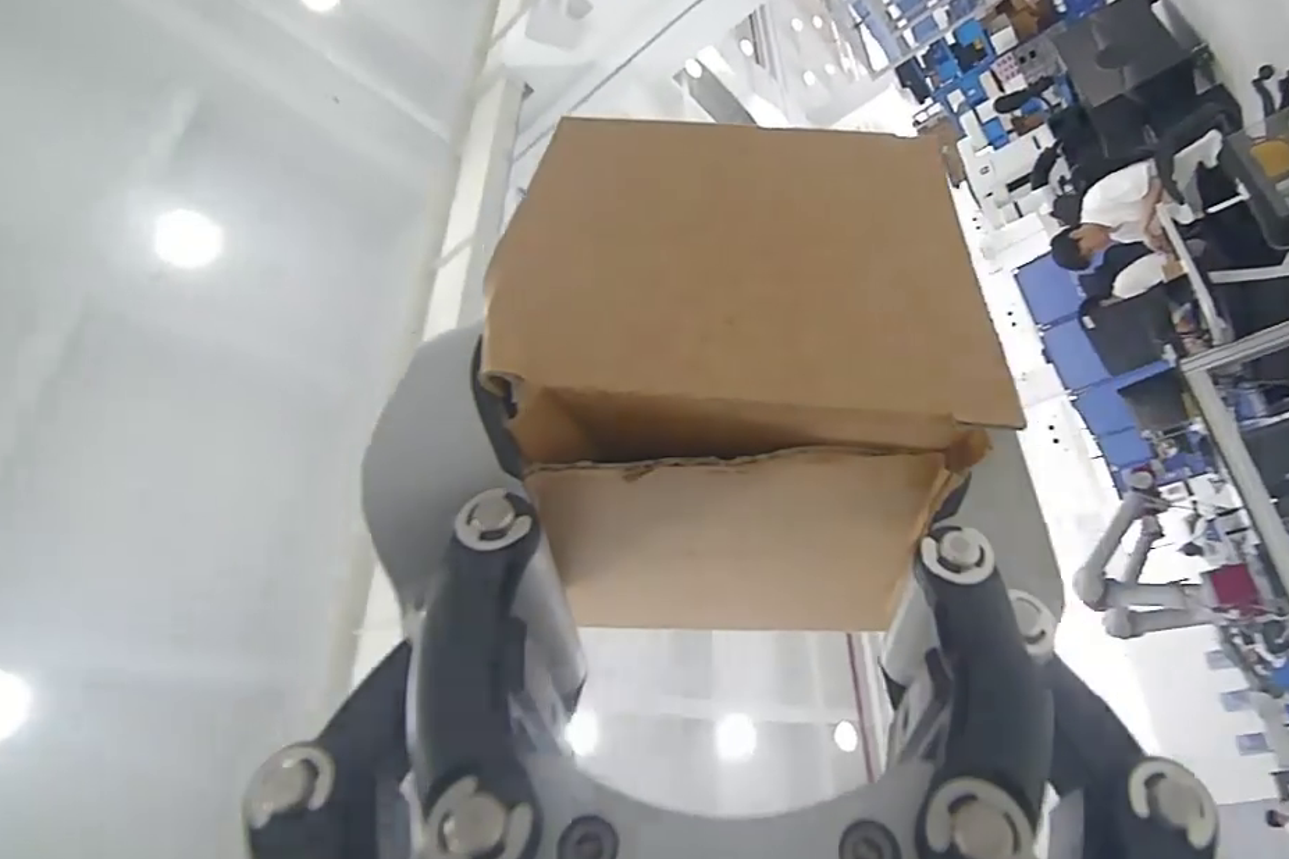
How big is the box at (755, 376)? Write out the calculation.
True size ≈ 7.8 cm
Opposite edges: (483, 370), (1012, 382)
Size in the image = sqrt((1012 - 483)^2 + (382 - 370)^2) = 529 px
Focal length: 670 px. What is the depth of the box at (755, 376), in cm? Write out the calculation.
Depth = focal length * true size / size in the image = 670 * 7.8 / 529 = 9.9 cm
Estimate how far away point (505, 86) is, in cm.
692.6
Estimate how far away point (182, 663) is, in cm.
390.4
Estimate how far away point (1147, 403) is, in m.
3.336
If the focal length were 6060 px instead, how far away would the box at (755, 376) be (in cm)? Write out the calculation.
Depth = focal length * true size / size in the image = 6060 * 7.8 / 529 = 89.4 cm
